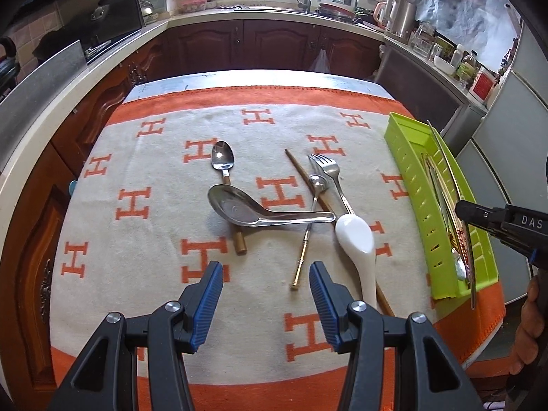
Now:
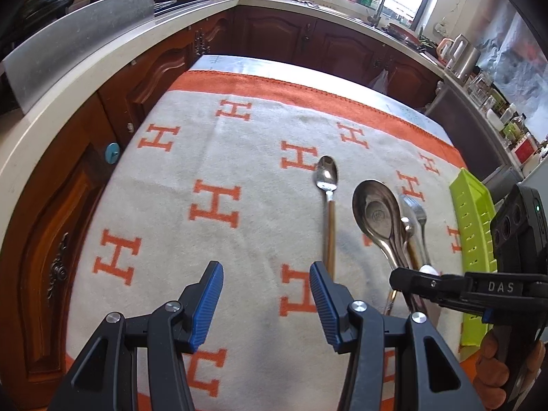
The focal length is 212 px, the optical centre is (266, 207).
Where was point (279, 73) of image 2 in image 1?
[195, 84]
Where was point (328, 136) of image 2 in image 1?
[230, 124]
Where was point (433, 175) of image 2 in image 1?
[360, 130]
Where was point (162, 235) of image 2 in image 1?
[100, 236]
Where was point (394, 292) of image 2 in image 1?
[305, 250]
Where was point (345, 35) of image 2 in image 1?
[274, 28]
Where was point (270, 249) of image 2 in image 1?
[171, 229]
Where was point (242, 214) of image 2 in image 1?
[151, 207]
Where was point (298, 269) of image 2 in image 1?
[195, 241]
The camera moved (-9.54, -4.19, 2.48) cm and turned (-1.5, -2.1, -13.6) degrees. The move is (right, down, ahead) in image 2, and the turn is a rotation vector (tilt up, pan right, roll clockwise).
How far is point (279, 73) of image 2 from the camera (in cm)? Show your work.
In image 1: (195, 84)
Lens distortion: too large to triangulate
Estimated depth ≈ 35.0 cm
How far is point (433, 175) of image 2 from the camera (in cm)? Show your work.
In image 1: (360, 130)
Lens distortion: too large to triangulate
Estimated depth ≈ 28.3 cm
